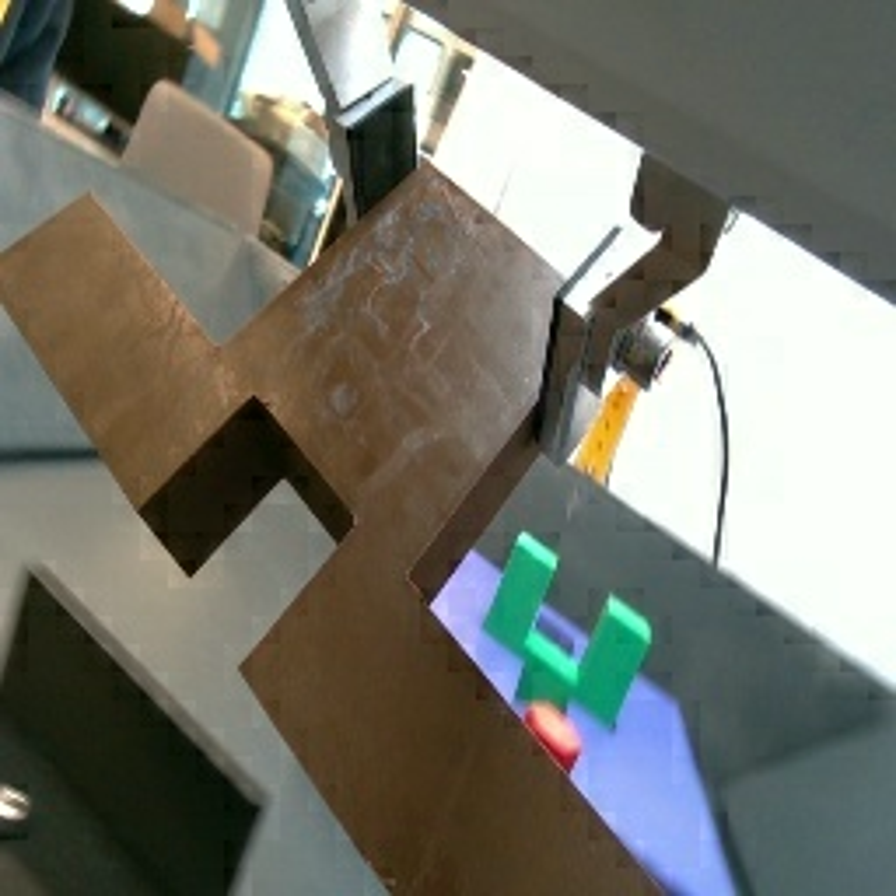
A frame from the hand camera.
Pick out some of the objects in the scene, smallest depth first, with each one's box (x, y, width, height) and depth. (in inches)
- black open box: [0, 570, 262, 326]; 7.9 in
- red round object: [525, 704, 56, 66]; 8.4 in
- purple board: [434, 553, 301, 343]; 13.4 in
- green plastic block: [574, 595, 77, 133]; 14.4 in
- green plastic block: [514, 630, 64, 80]; 14.9 in
- green plastic block: [483, 532, 73, 122]; 15.0 in
- beige chair: [122, 80, 151, 154]; 69.0 in

